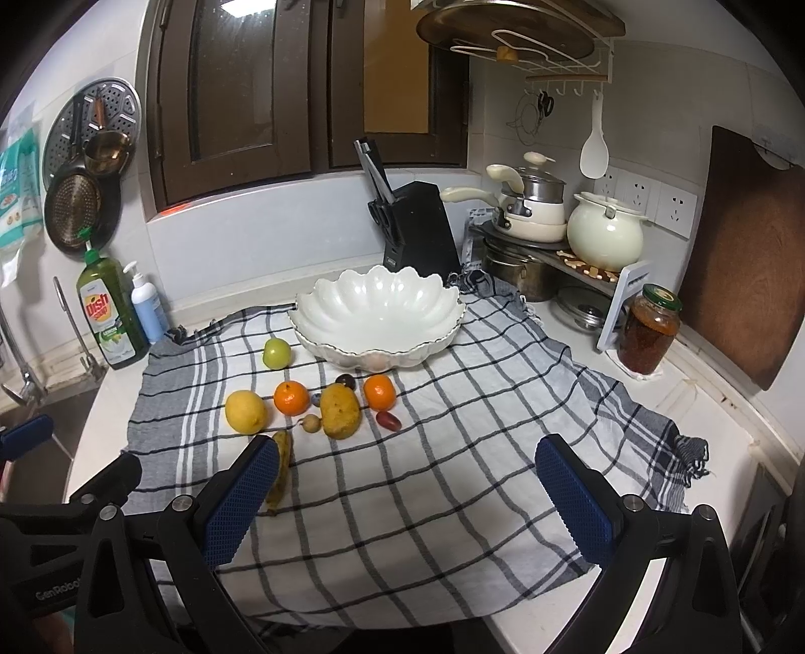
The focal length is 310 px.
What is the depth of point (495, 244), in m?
0.638
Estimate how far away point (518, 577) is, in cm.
21.4
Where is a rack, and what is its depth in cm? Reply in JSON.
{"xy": [588, 274], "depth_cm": 47.2}
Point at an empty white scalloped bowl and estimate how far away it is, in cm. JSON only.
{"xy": [378, 317], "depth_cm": 57.6}
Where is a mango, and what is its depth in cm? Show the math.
Location: (341, 410)
Opposite edges: (320, 413), (360, 409)
Size in the image = sqrt((360 - 320)^2 + (413 - 409)^2) = 40 px
Physical size ≈ 4.8 cm
Depth = focal length * physical size / size in the image = 310 * 4.8 / 40 = 37.2 cm
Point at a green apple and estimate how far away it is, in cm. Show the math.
Location: (275, 353)
Opposite edges: (277, 337), (277, 370)
Size in the image = 370 - 337 = 33 px
Physical size ≈ 4.9 cm
Depth = focal length * physical size / size in the image = 310 * 4.9 / 33 = 46.0 cm
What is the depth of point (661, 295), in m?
0.388
